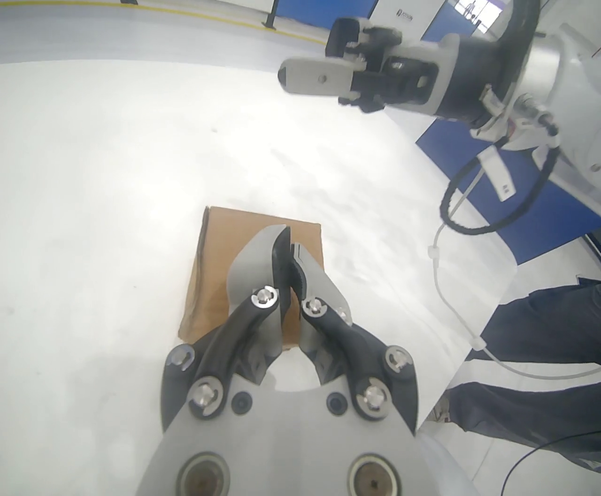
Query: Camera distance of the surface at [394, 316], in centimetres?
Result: 25.7 centimeters
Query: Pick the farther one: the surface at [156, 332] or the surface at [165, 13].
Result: the surface at [165, 13]
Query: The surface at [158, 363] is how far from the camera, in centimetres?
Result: 16.0 centimeters
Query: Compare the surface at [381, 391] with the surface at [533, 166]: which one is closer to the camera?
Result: the surface at [381, 391]
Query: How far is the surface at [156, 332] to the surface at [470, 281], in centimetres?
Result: 42.4 centimeters
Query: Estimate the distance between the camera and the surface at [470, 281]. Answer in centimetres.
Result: 34.4 centimeters
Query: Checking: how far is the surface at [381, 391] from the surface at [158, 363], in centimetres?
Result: 16.4 centimeters
